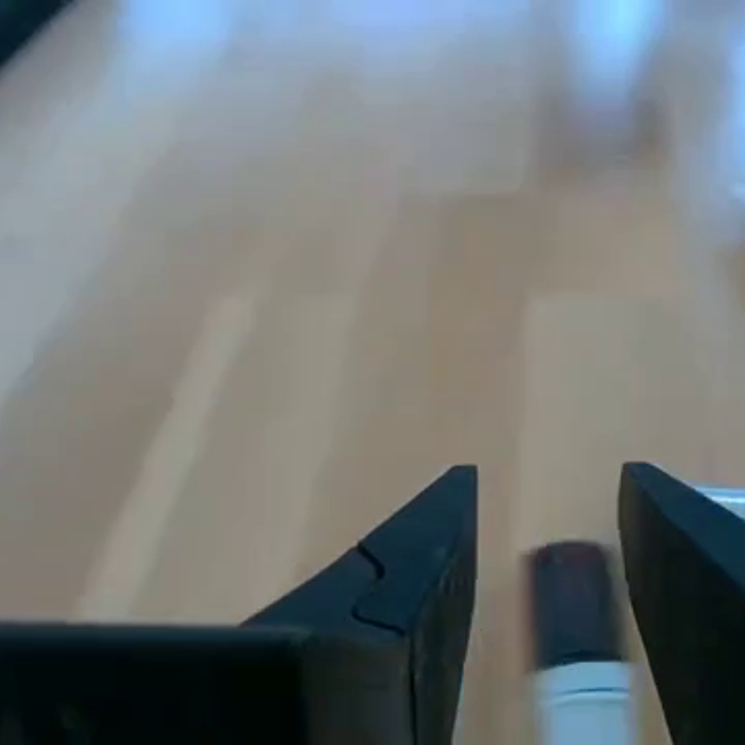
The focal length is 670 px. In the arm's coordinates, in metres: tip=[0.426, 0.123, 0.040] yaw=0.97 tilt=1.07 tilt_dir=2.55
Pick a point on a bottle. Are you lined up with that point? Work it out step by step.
Bottle: pixel (572, 623)
Spot straight below the gripper: (525, 579)
Offset right in the picture ≈ 0.008 m
Offset up in the picture ≈ -0.010 m
Picture right, in the arm's axes = (cos(yaw), sin(yaw)) = (cos(0.97), sin(0.97)) = (0.565, 0.825)
Picture up, in the arm's axes = (-sin(yaw), cos(yaw)) = (-0.825, 0.565)
Move = offset right × picture right + offset up × picture up = 0.008 × (0.565, 0.825) + (-0.010) × (-0.825, 0.565) = (0.013, 0.001) m
New position = tip + move = (0.426, 0.123) + (0.013, 0.001) = (0.439, 0.124) m
Distance to move = √(0.013² + 0.001²) = 0.013 m
Lined up (within 0.02 m)? 0.013 < 0.02, so yes
